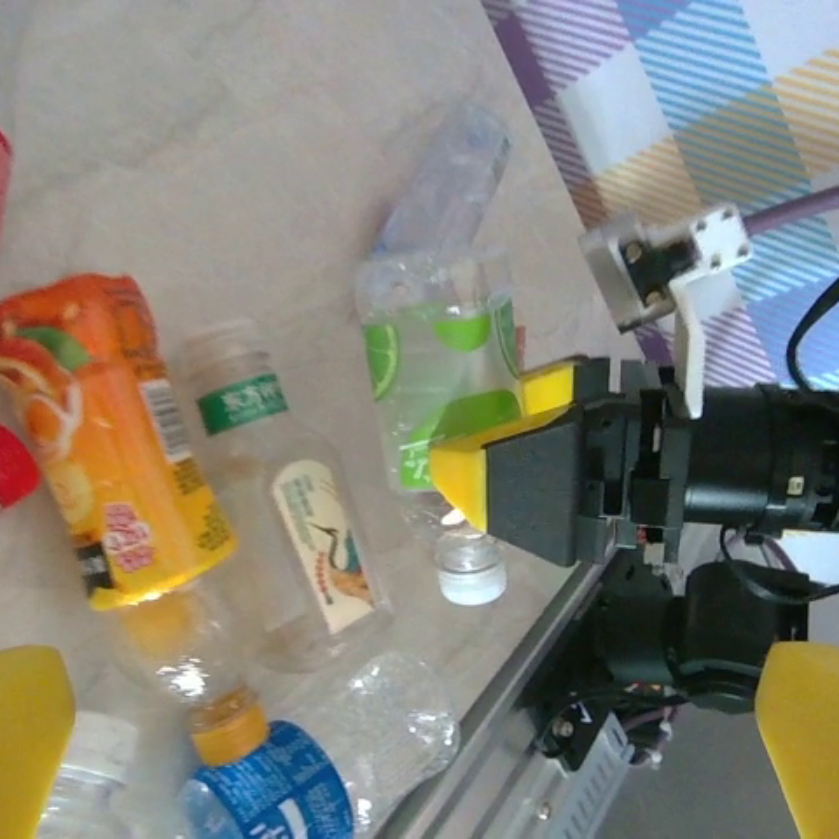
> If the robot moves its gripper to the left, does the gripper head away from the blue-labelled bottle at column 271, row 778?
nope
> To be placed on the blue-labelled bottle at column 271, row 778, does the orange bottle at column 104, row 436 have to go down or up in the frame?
down
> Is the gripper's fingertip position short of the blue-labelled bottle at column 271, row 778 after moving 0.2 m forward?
nope
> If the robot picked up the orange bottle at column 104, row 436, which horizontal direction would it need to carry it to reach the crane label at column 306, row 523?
right
